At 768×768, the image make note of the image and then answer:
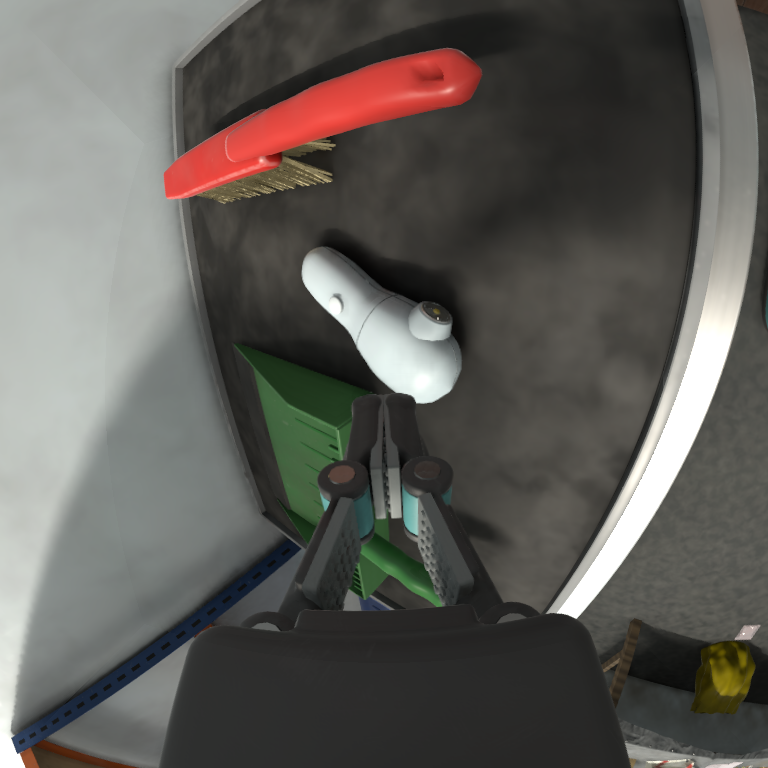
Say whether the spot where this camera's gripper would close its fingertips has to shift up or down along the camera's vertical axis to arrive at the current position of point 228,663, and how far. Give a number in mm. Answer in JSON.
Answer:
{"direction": "down", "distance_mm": 23}

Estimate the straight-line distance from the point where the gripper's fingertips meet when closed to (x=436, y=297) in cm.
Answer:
9.9

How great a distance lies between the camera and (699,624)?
879mm

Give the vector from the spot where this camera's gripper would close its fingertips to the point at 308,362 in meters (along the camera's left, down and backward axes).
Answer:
(0.065, -0.039, -0.164)

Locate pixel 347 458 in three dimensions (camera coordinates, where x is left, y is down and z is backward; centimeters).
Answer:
(1.1, 2.3, -10.8)

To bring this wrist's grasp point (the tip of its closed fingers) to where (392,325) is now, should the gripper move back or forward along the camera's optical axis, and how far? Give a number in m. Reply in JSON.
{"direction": "forward", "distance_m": 0.046}

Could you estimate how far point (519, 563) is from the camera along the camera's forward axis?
0.797 feet

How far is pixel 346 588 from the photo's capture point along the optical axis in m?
0.086

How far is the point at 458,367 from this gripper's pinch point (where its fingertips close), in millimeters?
69

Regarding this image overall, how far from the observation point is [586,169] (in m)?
0.118

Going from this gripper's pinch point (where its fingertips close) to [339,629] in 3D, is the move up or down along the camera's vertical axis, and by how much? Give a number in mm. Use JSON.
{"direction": "down", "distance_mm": 21}

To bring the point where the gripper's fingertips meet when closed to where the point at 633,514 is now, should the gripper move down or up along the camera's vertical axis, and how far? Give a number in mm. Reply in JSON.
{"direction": "down", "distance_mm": 72}

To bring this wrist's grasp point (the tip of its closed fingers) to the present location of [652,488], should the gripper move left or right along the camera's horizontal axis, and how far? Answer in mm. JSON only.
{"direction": "right", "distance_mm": 179}

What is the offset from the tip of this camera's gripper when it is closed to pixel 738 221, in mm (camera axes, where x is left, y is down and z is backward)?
(-174, -101, 37)

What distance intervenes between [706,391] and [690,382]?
1.2 centimetres

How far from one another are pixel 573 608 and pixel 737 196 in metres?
0.358

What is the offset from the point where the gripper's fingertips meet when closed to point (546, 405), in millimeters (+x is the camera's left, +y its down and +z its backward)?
(-89, -9, -46)

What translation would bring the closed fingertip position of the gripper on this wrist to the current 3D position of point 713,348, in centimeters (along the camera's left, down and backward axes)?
(-17.7, -4.0, 0.3)

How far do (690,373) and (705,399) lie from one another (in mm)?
19

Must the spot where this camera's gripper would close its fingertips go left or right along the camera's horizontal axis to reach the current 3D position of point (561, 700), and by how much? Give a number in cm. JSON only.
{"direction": "right", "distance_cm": 2.4}
